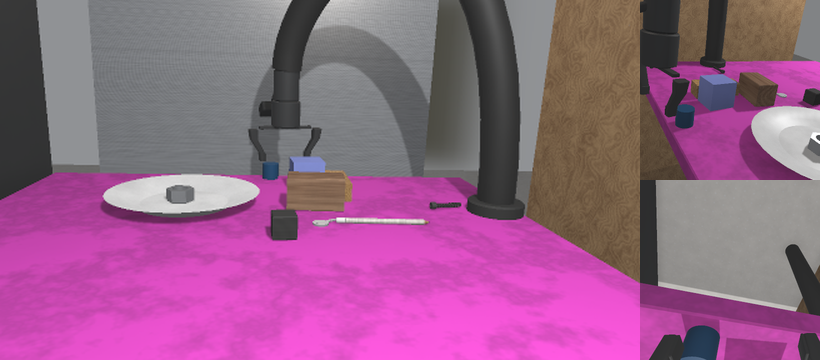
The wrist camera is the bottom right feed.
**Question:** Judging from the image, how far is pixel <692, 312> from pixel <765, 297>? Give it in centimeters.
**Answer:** about 114.6 cm

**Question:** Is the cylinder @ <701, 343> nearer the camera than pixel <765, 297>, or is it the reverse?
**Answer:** the cylinder @ <701, 343>

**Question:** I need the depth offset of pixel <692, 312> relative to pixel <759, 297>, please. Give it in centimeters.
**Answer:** about -109.8 cm

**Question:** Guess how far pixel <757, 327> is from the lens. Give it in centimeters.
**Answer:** about 16.3 cm

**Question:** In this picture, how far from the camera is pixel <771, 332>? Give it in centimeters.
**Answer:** about 16.6 cm

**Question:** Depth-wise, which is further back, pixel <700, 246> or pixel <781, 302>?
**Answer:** pixel <781, 302>

